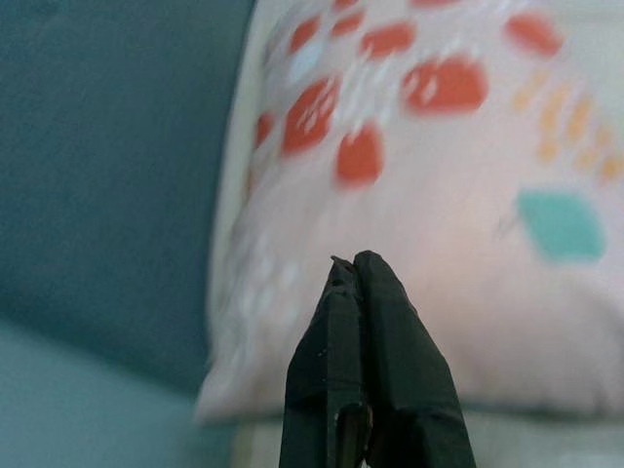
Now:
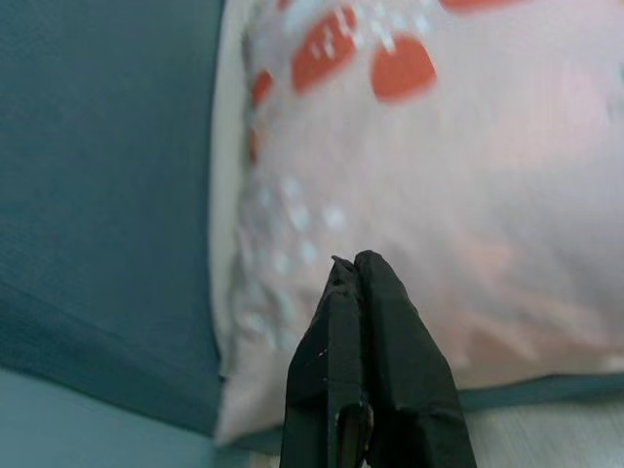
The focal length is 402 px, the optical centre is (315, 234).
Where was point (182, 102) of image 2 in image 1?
[201, 116]
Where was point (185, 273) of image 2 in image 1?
[188, 273]
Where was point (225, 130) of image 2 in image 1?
[237, 143]
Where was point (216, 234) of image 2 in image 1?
[218, 241]
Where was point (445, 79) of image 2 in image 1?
[391, 174]
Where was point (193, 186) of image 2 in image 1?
[203, 194]
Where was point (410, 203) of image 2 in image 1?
hidden
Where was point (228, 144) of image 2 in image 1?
[238, 158]
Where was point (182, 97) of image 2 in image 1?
[202, 111]
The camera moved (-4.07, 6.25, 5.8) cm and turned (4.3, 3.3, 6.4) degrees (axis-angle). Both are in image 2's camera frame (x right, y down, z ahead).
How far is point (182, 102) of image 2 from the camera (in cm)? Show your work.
In image 1: (201, 116)
Lens distortion: small
With the camera's turn undone = (201, 116) rotated by (-4.3, -3.3, -6.4) degrees = (167, 161)
Disparity in y = 161 − 102 = 59 px
Pixels from centre = 161 − 234 = -73 px
Depth = (focal length × move down − pixels from centre × move ahead) ÷ disparity = (402 × 6.25 − (-73) × 5.8) ÷ 59 = (2512.5 − (-423.4)) ÷ 59 = 2935.9 ÷ 59 = 49.8 cm
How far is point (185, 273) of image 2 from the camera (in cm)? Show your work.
In image 1: (188, 273)
Lens distortion: small
With the camera's turn undone = (188, 273) rotated by (-4.3, -3.3, -6.4) degrees = (167, 321)
Disparity in y = 321 − 273 = 48 px
Pixels from centre = 321 − 234 = 87 px
Depth = (focal length × move down − pixels from centre × move ahead) ÷ disparity = (402 × 6.25 − 87 × 5.8) ÷ 48 = (2512.5 − 504.6) ÷ 48 = 2007.9 ÷ 48 = 41.8 cm
